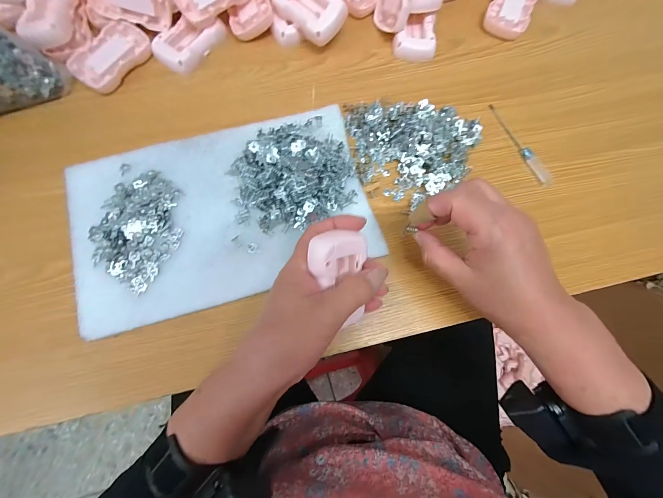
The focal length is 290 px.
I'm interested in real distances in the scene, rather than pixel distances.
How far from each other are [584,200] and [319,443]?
40.4 cm

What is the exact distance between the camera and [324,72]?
0.365 meters

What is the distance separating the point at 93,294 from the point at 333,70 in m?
0.367

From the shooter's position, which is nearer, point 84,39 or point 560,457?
point 560,457

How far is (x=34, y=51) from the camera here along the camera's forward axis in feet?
1.035

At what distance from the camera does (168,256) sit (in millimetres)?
299

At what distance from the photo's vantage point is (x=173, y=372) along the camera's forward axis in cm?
29.3

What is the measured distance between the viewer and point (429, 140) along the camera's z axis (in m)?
0.327

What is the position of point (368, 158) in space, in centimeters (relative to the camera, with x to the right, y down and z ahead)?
(4.3, -10.5, 33.8)

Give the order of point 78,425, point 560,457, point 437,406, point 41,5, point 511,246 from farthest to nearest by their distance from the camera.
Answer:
point 78,425
point 437,406
point 41,5
point 560,457
point 511,246

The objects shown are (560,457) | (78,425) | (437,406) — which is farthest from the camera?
(78,425)

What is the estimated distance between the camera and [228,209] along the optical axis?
310 millimetres

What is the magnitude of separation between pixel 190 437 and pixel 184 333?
116mm

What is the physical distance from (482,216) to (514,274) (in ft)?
0.153

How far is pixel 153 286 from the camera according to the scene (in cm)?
29.2

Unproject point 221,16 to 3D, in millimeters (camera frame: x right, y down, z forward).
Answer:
(-135, -285, 358)

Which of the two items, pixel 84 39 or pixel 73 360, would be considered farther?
pixel 84 39

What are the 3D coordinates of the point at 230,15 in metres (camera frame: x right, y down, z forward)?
(-0.125, -0.289, 0.361)

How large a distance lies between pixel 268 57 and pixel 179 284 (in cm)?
29.5

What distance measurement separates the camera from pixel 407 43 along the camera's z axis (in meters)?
0.359

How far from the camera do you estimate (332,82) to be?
36.3 centimetres

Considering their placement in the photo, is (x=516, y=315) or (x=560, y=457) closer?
(x=516, y=315)

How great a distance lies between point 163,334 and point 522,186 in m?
0.432
